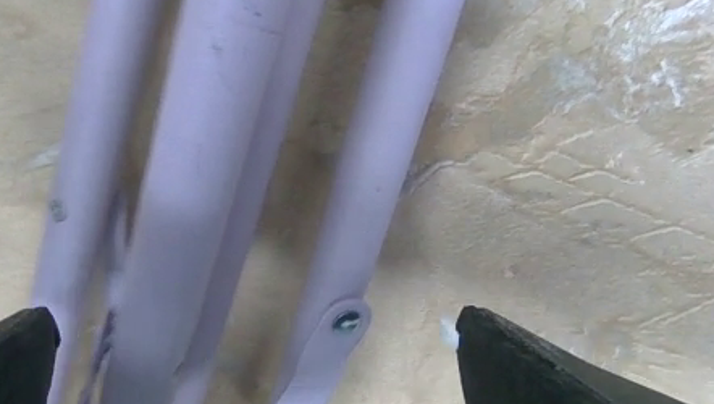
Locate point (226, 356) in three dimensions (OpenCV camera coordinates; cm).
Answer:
(-3.5, 4.2, 18.6)

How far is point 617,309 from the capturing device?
0.171 m

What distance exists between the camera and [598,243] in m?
0.163

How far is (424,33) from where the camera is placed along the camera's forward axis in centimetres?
12.6

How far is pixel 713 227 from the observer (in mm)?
160

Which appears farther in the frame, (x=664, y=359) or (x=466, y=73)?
(x=664, y=359)

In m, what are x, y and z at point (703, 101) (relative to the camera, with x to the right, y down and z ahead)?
(0.066, -0.019, 0.148)

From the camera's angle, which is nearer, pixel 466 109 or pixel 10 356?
pixel 10 356

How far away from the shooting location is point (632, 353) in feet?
0.578

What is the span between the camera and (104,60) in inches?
5.09

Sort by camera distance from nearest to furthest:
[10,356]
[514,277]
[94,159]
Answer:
1. [10,356]
2. [94,159]
3. [514,277]

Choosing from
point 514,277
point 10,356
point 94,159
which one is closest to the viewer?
point 10,356

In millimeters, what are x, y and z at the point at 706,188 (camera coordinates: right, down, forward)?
(71, -3, 156)

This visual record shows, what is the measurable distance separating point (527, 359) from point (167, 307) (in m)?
0.061

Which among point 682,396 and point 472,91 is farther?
point 682,396

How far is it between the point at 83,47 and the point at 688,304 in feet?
0.469

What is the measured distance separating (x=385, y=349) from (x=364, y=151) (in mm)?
68

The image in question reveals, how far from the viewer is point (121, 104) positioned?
0.440 ft

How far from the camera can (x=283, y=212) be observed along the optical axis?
0.165 m

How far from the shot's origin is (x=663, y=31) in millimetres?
142

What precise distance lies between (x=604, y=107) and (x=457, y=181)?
3.2 centimetres

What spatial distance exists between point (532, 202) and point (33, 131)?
115mm

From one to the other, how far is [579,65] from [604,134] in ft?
0.052
